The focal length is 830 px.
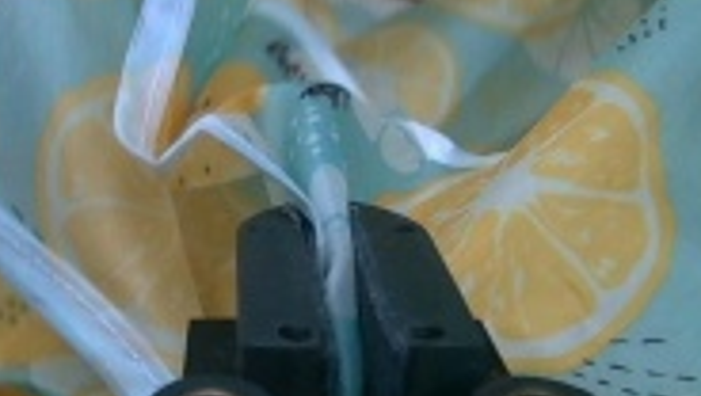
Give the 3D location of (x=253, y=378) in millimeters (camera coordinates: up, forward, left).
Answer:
(-17, 77, 9)

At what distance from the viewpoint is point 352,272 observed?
0.098 metres

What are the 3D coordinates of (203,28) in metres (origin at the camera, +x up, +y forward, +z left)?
(0.028, 0.137, 0.025)

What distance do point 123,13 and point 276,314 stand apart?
8.5 cm

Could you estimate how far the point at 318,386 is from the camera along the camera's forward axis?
78mm

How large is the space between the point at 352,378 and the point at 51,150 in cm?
7.1

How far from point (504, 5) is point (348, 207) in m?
0.116

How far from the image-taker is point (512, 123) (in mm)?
206

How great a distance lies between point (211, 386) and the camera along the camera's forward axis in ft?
0.236

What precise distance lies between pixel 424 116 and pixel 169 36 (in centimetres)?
8.2

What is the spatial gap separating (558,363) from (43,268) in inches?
2.96

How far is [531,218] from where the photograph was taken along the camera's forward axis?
0.131 m

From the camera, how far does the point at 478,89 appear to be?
0.671ft

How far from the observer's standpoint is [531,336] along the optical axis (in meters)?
0.114

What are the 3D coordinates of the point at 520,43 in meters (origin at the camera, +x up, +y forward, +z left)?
(0.037, 0.208, -0.040)

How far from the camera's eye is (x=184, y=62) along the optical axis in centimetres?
13.5

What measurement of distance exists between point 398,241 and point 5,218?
0.223 ft

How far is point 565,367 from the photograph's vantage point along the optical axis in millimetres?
115
